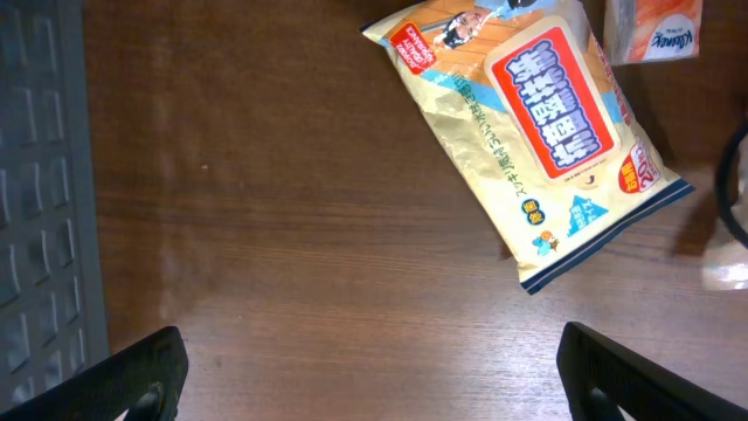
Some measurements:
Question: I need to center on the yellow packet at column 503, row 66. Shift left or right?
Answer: I'd say right.

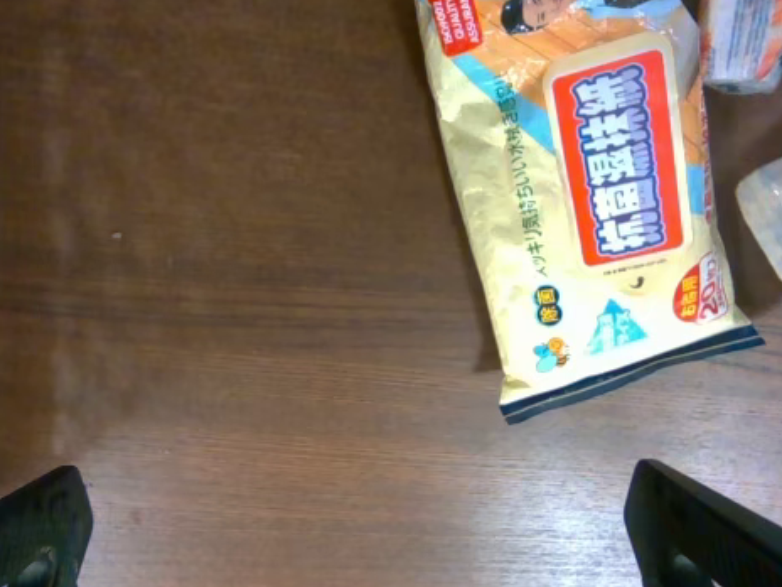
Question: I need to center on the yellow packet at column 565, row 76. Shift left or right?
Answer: I'd say right.

